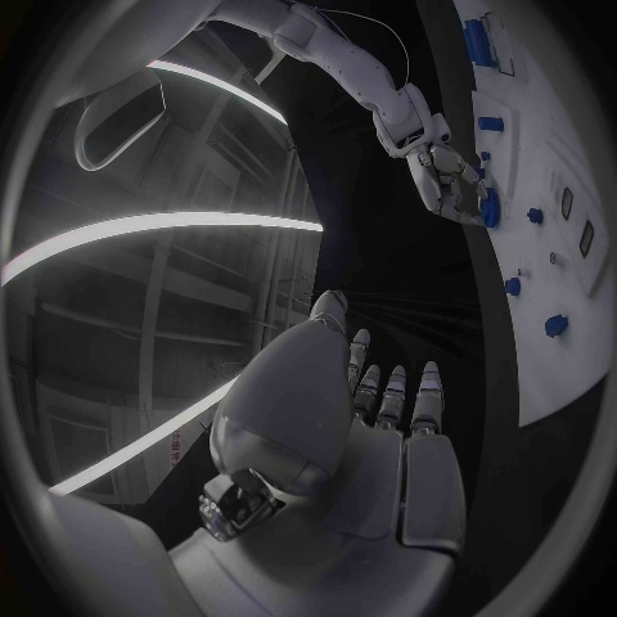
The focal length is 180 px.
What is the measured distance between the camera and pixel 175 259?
5.670ft

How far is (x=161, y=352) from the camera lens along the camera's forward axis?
1.741 meters

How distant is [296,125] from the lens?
1.290 meters

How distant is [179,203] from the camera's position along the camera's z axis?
5.509ft

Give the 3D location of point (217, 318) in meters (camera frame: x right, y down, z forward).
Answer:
(-1.310, 0.105, 2.244)

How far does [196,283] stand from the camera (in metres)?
1.859

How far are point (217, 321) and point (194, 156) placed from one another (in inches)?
76.65

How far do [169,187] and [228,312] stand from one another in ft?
5.404

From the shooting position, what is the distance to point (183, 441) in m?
1.754

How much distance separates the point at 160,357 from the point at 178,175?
6.367ft

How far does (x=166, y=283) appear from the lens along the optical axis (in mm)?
1598

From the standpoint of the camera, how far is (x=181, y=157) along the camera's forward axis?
1624 mm

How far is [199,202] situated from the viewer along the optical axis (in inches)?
75.54

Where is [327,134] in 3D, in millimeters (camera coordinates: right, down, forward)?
(140, -1160, 1153)

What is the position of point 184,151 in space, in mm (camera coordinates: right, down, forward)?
(-1741, -1751, 1628)
